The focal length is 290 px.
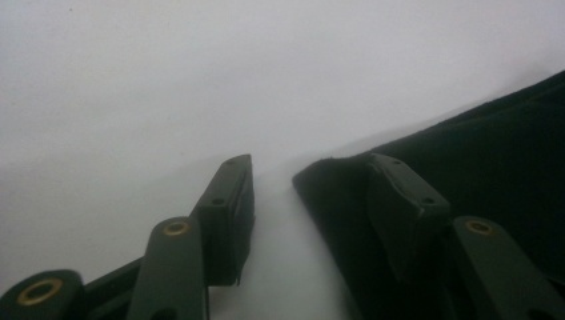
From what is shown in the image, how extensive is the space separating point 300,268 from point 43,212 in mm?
92

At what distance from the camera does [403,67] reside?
0.520 feet

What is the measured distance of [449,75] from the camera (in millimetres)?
161

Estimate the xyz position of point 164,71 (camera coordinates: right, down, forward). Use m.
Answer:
(-0.055, -0.041, 0.135)

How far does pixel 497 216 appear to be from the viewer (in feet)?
0.360

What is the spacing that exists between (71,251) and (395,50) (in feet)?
0.581

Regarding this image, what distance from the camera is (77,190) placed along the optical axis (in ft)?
0.343

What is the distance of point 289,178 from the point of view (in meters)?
0.117

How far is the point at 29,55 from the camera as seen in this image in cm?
12.9

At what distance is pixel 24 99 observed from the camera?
11.9cm

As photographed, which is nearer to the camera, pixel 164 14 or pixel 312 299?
pixel 312 299

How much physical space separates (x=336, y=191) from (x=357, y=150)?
0.040 meters

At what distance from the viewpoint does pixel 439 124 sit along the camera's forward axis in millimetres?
135

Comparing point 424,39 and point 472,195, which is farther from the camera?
point 424,39

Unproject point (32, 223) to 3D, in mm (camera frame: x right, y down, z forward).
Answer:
(-85, 22, 97)

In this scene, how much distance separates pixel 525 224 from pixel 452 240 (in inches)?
2.64

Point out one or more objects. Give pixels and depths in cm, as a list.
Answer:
- cloth (468,166): 12.2 cm
